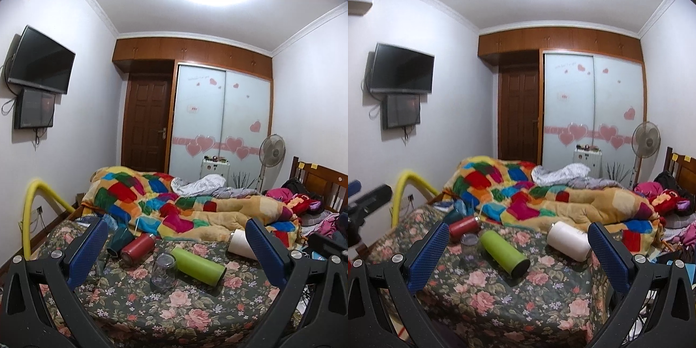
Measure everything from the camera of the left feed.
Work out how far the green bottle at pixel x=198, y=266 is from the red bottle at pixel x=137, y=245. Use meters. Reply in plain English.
The Euclidean distance from the green bottle at pixel x=198, y=266 to the red bottle at pixel x=137, y=245 measures 0.188 m.

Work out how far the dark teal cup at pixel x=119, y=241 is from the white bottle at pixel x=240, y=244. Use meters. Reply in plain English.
The Euclidean distance from the dark teal cup at pixel x=119, y=241 to the white bottle at pixel x=240, y=244 measures 0.379 m.

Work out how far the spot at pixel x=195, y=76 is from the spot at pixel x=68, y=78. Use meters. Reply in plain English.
The Euclidean distance from the spot at pixel x=195, y=76 to the spot at pixel x=68, y=78 measures 1.699 m.

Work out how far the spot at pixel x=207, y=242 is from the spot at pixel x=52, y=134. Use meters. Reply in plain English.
The Euclidean distance from the spot at pixel x=207, y=242 to the spot at pixel x=52, y=134 measures 1.523 m.

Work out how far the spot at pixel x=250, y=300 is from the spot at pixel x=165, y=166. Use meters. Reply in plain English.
The Euclidean distance from the spot at pixel x=250, y=300 to the spot at pixel x=165, y=166 measures 2.155 m.

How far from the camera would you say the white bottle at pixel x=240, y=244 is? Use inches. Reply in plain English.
The distance from the camera to the white bottle at pixel x=240, y=244 is 18.1 in.

